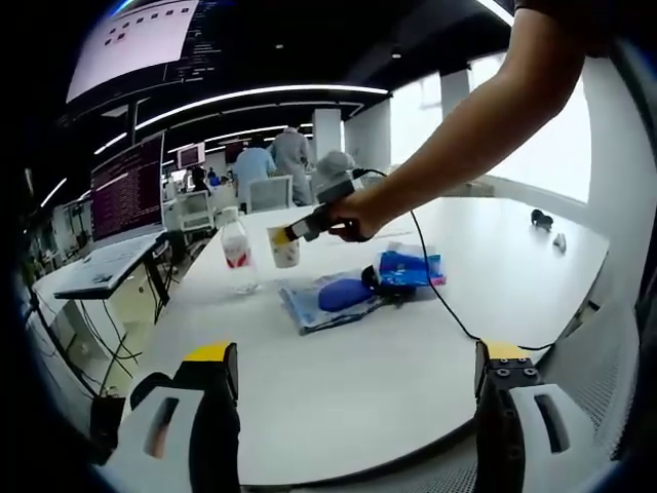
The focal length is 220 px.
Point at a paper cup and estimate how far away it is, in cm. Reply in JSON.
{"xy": [285, 254], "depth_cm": 40.5}
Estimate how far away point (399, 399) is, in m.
0.208
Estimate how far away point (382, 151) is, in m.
4.696
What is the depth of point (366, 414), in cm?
19.3
